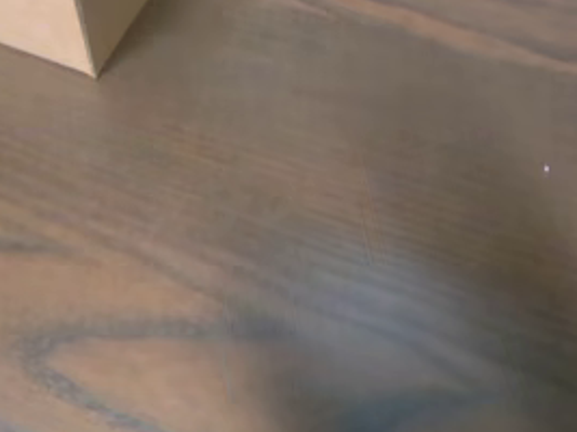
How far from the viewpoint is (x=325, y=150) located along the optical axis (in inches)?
13.61

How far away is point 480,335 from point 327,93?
140 mm

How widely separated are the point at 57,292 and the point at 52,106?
0.101 meters

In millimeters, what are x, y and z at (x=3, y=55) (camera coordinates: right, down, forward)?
(-149, -84, 354)

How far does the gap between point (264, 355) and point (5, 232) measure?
12.9 cm

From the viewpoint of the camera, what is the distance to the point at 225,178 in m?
0.332

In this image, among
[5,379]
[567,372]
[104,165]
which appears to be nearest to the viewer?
[5,379]

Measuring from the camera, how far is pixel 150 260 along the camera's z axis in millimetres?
308

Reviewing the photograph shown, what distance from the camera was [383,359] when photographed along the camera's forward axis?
0.975 feet

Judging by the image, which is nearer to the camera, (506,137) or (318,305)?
(318,305)

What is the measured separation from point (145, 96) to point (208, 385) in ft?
0.496

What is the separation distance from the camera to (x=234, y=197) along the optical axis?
0.328 metres

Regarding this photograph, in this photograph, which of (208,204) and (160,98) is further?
(160,98)

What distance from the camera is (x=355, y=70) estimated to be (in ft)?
1.220

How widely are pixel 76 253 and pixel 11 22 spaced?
0.124 metres

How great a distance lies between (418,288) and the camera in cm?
31.5

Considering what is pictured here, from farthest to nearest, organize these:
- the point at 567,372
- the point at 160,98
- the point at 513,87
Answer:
the point at 513,87, the point at 160,98, the point at 567,372

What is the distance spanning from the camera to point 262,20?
0.383 meters

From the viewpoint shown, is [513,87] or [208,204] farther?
[513,87]

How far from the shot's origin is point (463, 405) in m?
0.292

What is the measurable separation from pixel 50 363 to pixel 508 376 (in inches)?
7.49

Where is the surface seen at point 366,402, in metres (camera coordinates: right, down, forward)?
(0.031, 0.076, 0.288)

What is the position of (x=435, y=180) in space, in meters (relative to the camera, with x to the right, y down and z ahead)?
(0.069, -0.017, 0.343)
